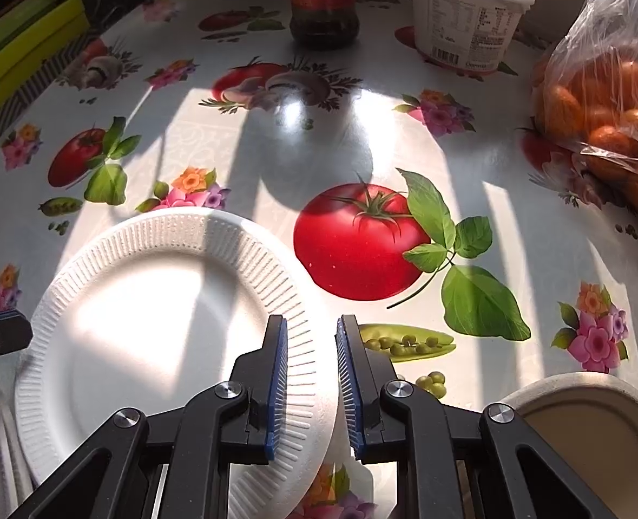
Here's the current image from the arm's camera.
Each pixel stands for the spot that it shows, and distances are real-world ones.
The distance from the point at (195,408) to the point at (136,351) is 9 cm.
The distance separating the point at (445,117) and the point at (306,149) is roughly 10 cm.
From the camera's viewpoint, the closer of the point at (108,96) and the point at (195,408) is the point at (195,408).
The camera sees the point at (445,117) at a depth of 21 cm.
